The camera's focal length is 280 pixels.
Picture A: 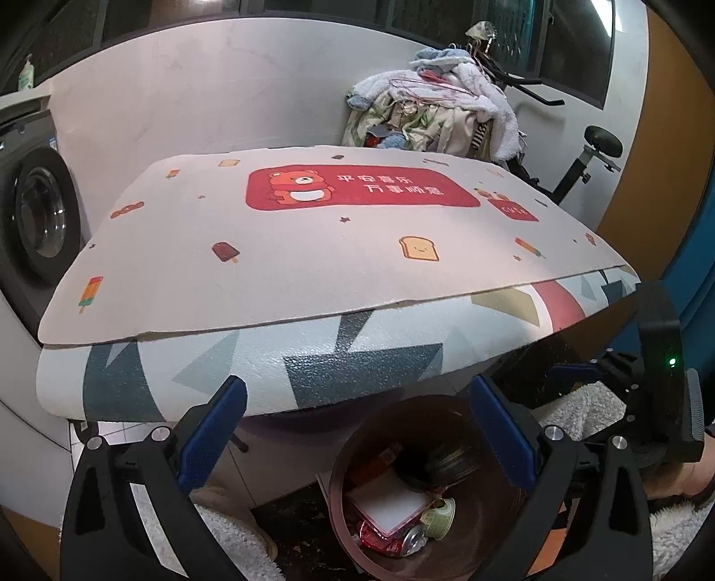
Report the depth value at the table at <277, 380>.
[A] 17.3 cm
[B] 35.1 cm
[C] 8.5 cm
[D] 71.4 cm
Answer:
A
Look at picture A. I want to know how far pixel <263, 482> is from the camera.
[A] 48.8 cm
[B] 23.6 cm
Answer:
A
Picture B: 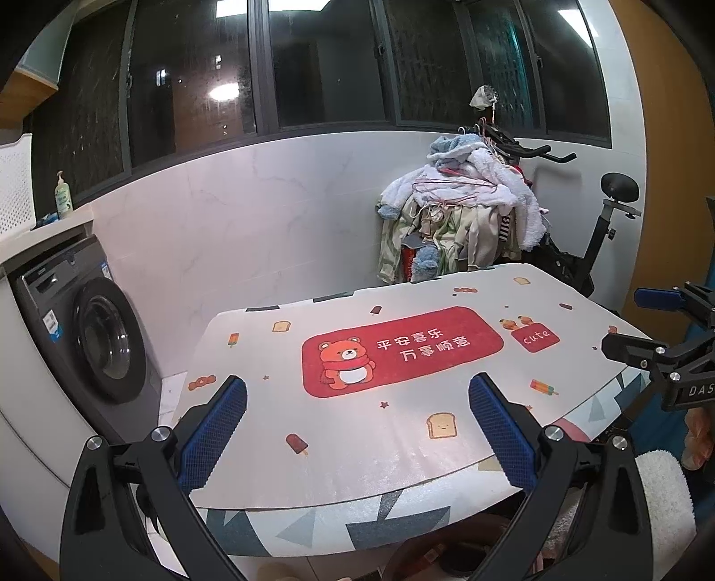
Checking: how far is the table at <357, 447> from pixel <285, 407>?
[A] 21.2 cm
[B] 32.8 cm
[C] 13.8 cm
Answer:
C
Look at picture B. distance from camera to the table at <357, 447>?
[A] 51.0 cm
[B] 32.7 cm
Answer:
B
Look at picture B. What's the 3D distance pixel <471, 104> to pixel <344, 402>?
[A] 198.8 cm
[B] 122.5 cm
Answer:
A
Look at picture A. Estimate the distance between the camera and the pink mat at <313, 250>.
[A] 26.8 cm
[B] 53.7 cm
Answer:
A
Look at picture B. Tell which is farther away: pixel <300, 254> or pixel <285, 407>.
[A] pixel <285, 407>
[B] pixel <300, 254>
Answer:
B
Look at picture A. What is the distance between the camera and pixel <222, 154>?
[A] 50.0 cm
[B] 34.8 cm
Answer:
A
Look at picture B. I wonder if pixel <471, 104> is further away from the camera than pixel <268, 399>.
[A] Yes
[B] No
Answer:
A
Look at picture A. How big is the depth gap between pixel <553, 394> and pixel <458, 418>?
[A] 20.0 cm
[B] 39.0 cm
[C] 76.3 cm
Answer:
B
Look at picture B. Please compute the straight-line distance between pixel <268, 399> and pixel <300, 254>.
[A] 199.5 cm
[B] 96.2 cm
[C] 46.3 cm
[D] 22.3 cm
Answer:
B
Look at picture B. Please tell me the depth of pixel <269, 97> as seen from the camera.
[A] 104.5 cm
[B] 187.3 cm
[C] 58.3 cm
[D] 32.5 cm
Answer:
A
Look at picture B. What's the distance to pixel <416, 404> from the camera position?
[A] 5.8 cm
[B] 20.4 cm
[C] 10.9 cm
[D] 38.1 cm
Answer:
D
